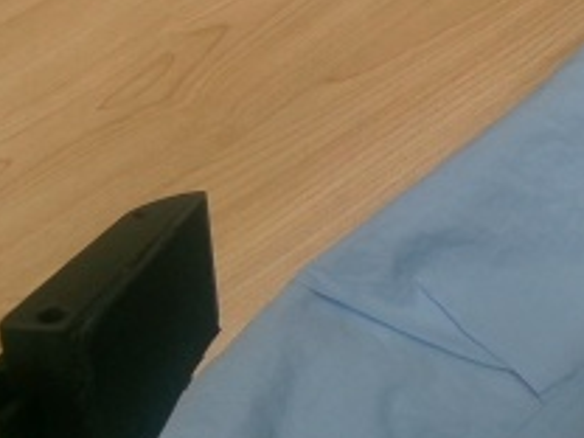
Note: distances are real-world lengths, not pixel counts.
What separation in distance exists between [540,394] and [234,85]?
163 millimetres

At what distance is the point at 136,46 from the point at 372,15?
0.099 m

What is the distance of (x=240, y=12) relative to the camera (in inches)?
10.40

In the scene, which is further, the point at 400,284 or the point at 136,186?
the point at 136,186

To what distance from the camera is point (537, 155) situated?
0.668 feet

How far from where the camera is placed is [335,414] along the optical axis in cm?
18.1

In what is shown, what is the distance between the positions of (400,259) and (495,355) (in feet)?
0.142

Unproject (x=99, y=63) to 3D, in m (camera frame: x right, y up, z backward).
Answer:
(-0.078, 0.065, -0.264)

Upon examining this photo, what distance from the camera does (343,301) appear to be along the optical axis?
0.198 metres

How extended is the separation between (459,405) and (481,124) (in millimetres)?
107

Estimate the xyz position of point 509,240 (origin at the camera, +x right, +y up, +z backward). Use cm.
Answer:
(7.4, -0.7, -20.0)

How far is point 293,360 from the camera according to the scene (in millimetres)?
187

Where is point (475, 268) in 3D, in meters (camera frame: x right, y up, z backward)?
(0.062, -0.017, -0.199)

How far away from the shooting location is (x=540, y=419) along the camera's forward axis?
18.3 cm

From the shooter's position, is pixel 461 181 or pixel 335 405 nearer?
pixel 335 405

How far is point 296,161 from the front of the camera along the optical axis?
235 millimetres

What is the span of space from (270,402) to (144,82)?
0.467ft

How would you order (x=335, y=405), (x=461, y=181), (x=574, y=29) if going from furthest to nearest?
1. (x=574, y=29)
2. (x=461, y=181)
3. (x=335, y=405)

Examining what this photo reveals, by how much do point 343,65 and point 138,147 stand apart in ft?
0.284

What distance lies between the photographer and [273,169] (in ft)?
0.771

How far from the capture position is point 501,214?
20.1cm

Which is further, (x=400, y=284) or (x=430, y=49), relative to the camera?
(x=430, y=49)

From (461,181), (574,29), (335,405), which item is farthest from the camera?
(574,29)
